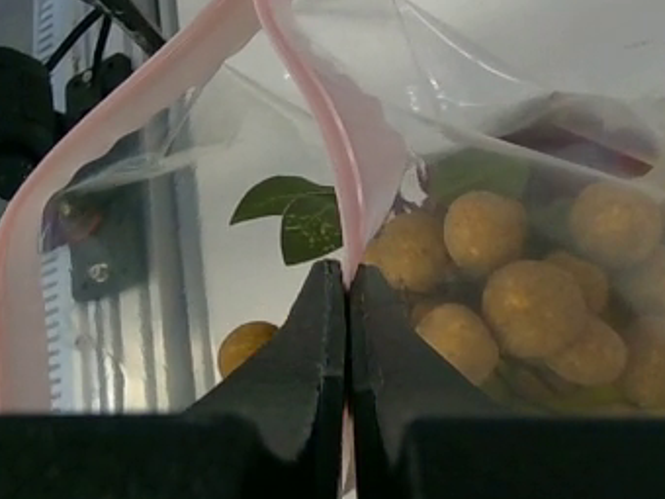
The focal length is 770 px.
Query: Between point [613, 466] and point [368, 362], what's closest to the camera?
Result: point [613, 466]
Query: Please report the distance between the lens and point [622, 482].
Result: 3.3 centimetres
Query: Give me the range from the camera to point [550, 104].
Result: 43.0 centimetres
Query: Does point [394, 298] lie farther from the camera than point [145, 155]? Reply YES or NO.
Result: NO
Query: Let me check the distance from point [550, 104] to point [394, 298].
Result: 34.1 centimetres
